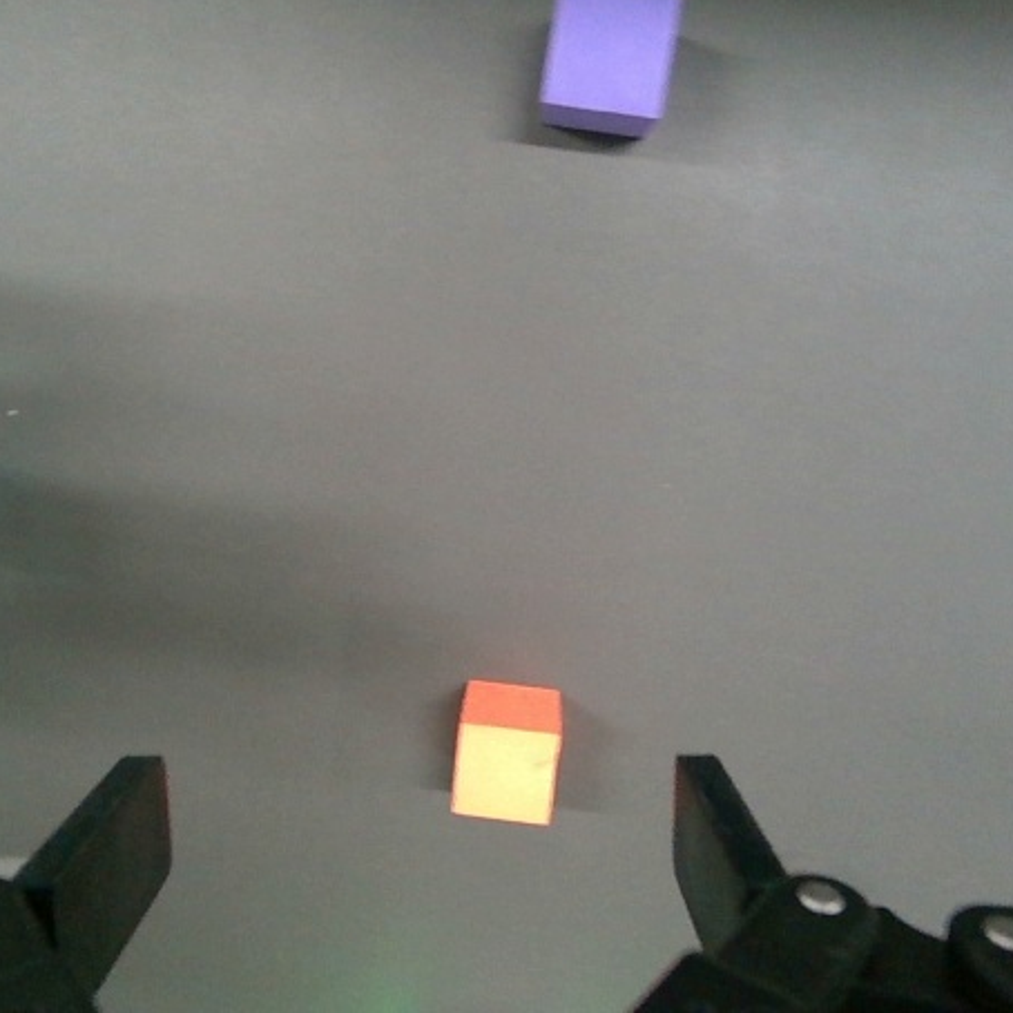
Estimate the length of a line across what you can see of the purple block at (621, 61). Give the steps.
Actual size: about 6.4 cm
Edge pixels: (546, 50), (670, 68)
Size in the image = sqrt((670 - 546)^2 + (68 - 50)^2) = 125 px
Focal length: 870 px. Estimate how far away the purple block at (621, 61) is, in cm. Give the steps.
Distance from the camera = focal length * actual size / size in the image = 870 * 6.4 / 125 = 44.5 cm
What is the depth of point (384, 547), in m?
0.56
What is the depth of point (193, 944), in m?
0.64
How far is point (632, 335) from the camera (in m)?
0.52
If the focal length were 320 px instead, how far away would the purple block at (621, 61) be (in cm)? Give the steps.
Distance from the camera = focal length * actual size / size in the image = 320 * 6.4 / 125 = 16.4 cm
